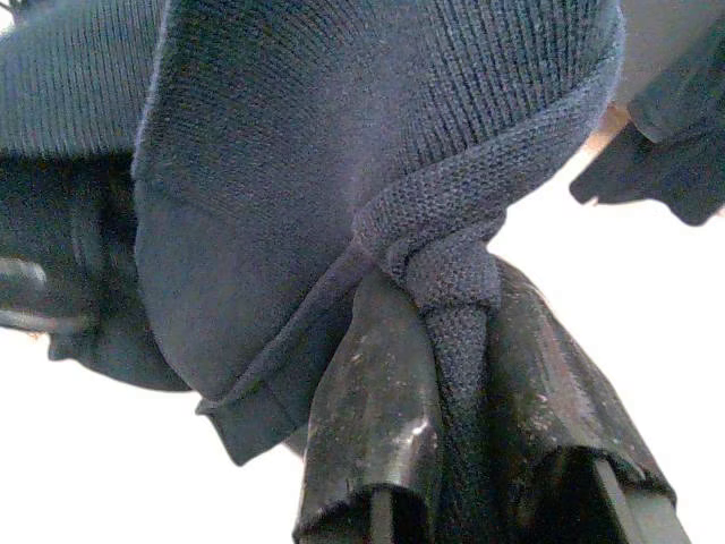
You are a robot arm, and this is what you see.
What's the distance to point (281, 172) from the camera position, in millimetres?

99

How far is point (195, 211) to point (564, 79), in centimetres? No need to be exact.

8

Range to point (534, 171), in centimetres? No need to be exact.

7

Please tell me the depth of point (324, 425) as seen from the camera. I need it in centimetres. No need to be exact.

6

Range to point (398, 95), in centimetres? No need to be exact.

7

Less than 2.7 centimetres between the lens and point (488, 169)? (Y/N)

N

